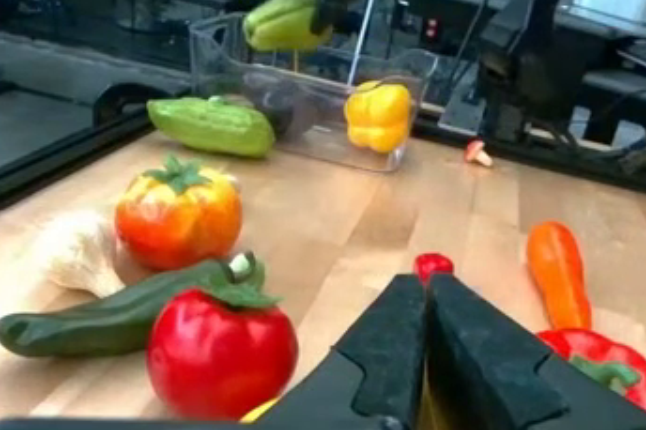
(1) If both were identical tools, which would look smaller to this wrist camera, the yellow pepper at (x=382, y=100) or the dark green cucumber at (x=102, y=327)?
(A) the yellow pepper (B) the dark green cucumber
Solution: A
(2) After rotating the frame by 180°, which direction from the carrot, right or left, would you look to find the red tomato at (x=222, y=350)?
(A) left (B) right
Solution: B
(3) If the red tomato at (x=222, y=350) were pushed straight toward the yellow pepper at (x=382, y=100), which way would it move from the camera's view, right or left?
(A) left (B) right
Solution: B
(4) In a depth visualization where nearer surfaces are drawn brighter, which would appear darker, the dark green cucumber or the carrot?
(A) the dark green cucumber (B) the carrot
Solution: B
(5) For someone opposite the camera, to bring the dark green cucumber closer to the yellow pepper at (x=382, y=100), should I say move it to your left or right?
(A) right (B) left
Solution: B
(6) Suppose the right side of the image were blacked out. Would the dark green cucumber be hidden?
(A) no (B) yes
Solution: A
